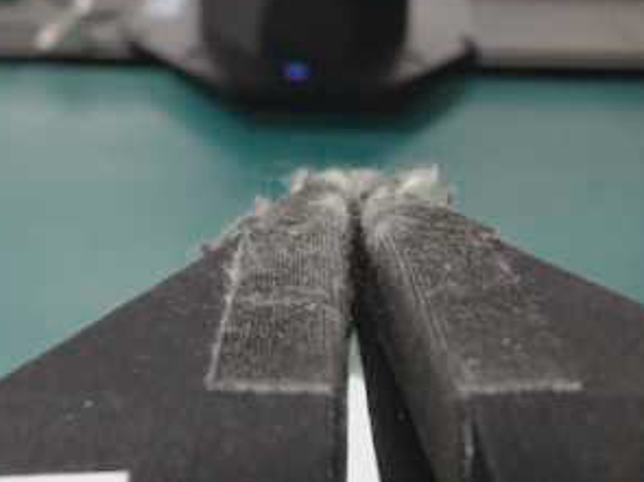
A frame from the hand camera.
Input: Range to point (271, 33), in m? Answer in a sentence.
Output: Seen from the camera, point (271, 33) lies at a depth of 0.732 m.
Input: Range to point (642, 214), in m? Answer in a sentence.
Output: Seen from the camera, point (642, 214) lies at a depth of 0.702 m.
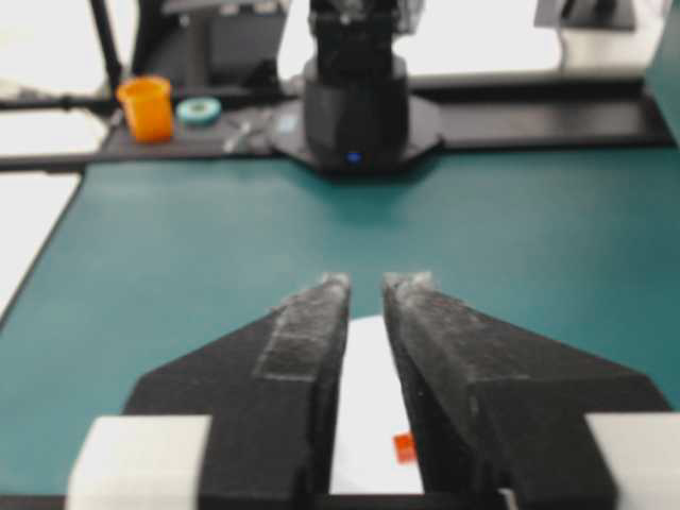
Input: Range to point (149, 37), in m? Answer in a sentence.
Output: Seen from the camera, point (149, 37) lies at a depth of 1.362 m.
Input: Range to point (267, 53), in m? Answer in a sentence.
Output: Seen from the camera, point (267, 53) lies at a depth of 1.363 m.
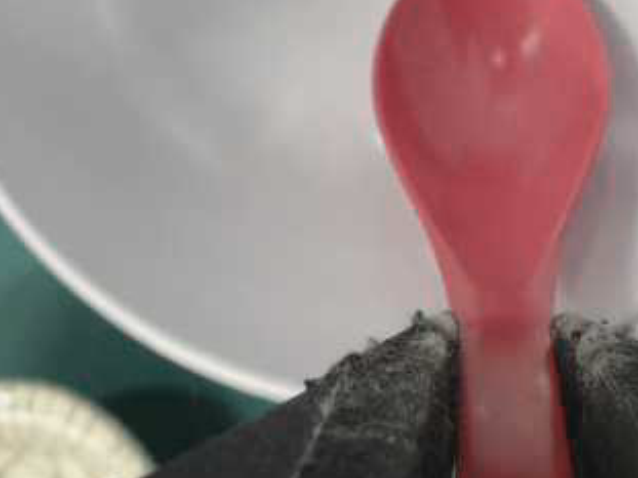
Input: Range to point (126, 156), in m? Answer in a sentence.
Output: Seen from the camera, point (126, 156) lies at a depth of 0.223 m.
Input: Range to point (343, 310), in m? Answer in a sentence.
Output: Seen from the camera, point (343, 310) lies at a depth of 0.210 m.
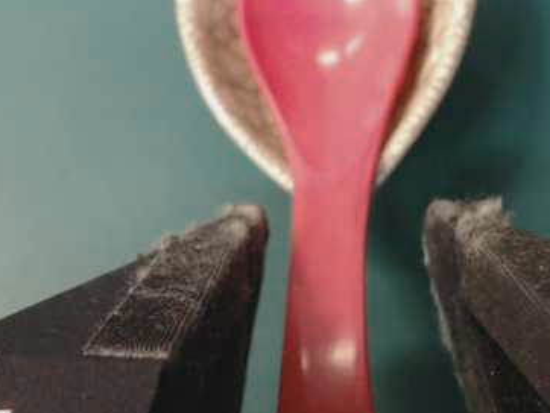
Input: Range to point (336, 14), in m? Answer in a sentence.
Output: Seen from the camera, point (336, 14) lies at a depth of 0.205 m.
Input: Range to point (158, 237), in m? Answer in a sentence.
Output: Seen from the camera, point (158, 237) lies at a depth of 0.214 m.
